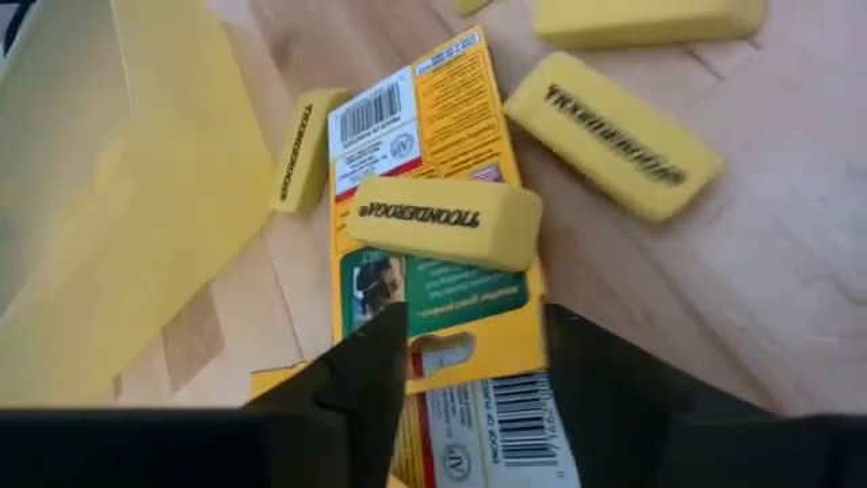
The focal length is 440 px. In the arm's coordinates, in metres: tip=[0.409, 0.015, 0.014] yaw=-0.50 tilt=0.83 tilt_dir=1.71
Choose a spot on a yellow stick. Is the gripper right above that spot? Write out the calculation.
Yellow stick: at (440, 221)
Going straight down, the gripper lands at: (493, 324)
Gap right in the image ~ -0.010 m
Gap up in the image ~ 0.027 m
Image right, in the arm's axes = (cos(yaw), sin(yaw)) = (cos(-0.50), sin(-0.50)) = (0.878, -0.479)
Image up, in the arm's axes = (-sin(yaw), cos(yaw)) = (0.479, 0.878)
Move = gap right * image right + gap up * image up = -0.010 * (0.878, -0.479) + 0.027 * (0.479, 0.878) = (0.004, 0.028) m
Target = tip + move = (0.409, 0.015) + (0.004, 0.028) = (0.413, 0.043) m
Distance to move = sqrt(0.004**2 + 0.028**2) = 0.028 m
Lined up (within 0.02 m)? 0.028 >= 0.02, so no
